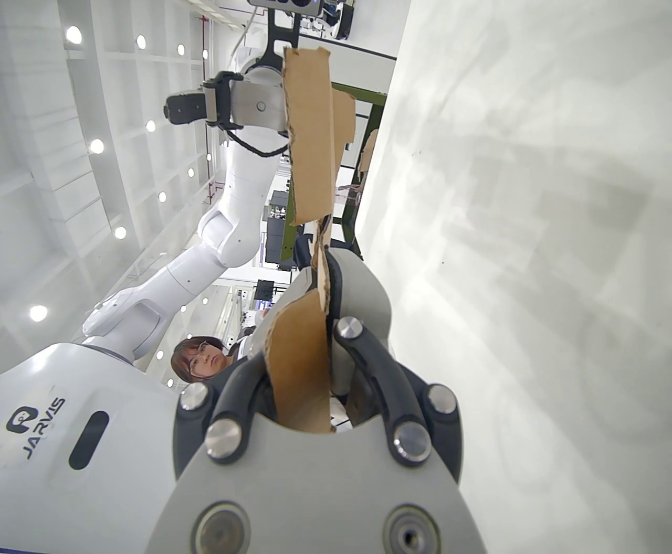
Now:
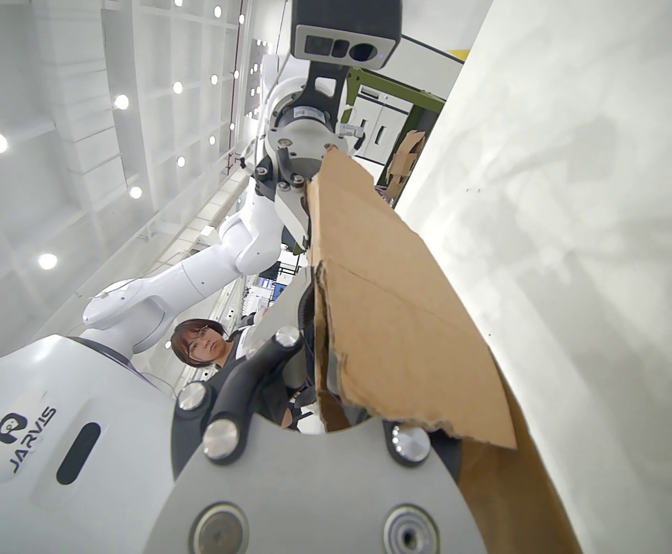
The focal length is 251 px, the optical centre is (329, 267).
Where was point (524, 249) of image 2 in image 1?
[457, 180]
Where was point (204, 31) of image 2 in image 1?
[170, 70]
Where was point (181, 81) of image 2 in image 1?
[154, 119]
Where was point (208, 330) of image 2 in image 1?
[207, 346]
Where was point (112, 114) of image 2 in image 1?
[88, 159]
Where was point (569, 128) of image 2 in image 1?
[472, 76]
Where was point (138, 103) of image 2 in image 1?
[113, 145]
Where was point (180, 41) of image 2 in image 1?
[148, 82]
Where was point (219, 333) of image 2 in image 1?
[219, 348]
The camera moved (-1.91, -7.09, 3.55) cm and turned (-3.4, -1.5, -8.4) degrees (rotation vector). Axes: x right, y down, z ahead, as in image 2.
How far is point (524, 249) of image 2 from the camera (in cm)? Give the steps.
Same point in image 1: (457, 180)
Lens distortion: too large to triangulate
Estimated depth ~ 21.7 cm
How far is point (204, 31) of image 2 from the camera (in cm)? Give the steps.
Same point in image 1: (170, 70)
Lens distortion: too large to triangulate
Estimated depth ~ 465.6 cm
